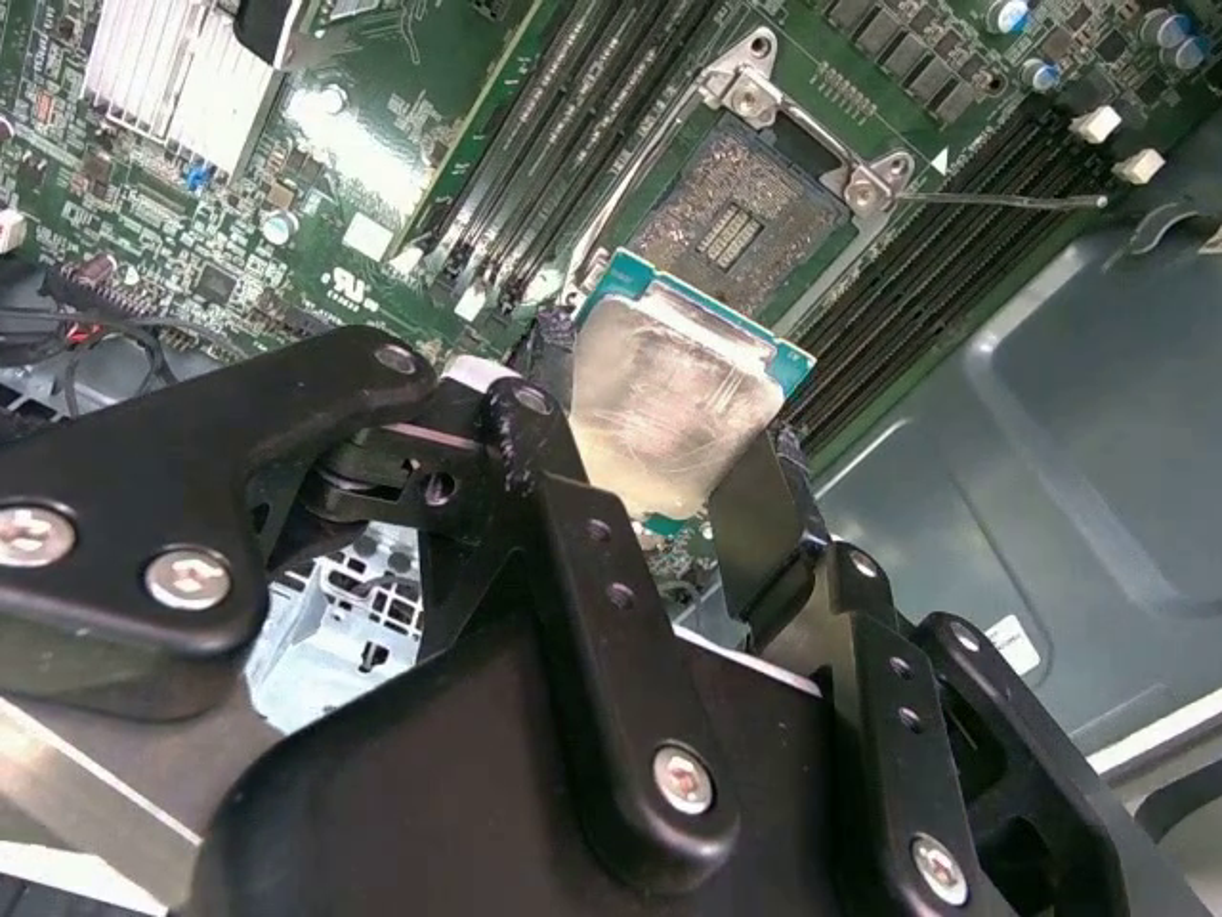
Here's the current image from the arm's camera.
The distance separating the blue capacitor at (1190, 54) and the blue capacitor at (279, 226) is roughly 26.8 centimetres.
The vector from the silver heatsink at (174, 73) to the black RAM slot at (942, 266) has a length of 23.7 centimetres.
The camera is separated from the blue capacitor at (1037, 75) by 20.5 centimetres.
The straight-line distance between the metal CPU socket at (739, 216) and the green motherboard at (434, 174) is 9.4 centimetres.
